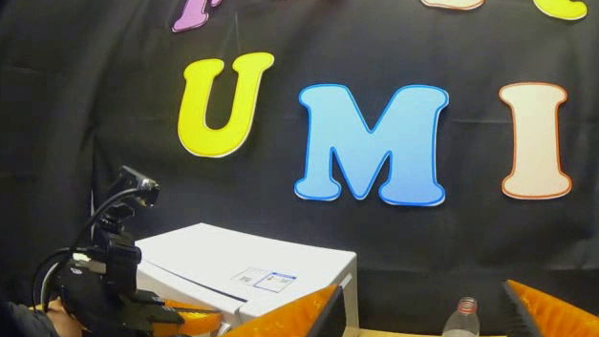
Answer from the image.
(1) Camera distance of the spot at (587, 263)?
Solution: About 41.2 cm.
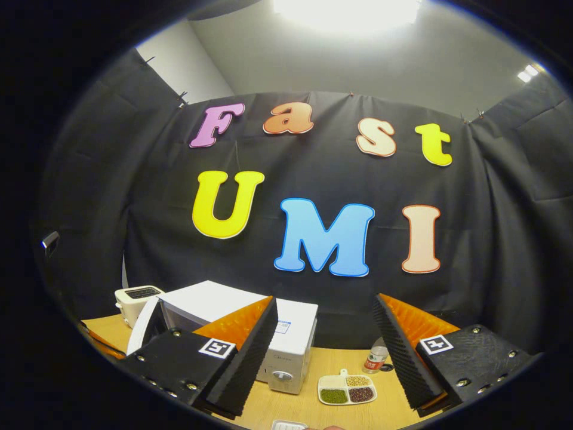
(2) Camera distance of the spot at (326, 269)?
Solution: About 61.7 cm.
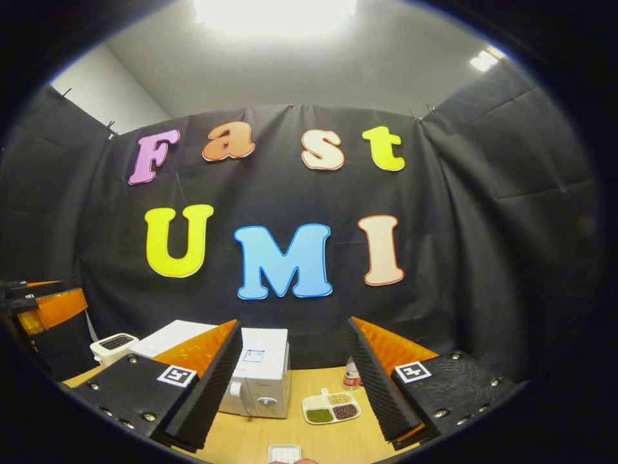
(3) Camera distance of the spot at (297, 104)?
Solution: About 82.7 cm.
